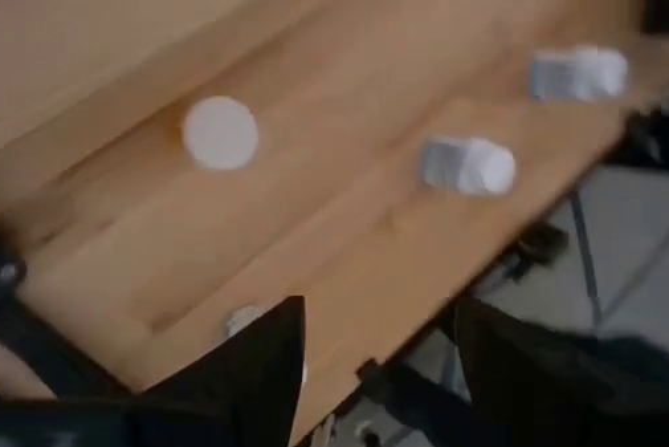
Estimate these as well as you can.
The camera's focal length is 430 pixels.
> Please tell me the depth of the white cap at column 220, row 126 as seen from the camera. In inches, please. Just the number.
10.2
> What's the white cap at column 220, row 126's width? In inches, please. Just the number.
1.8
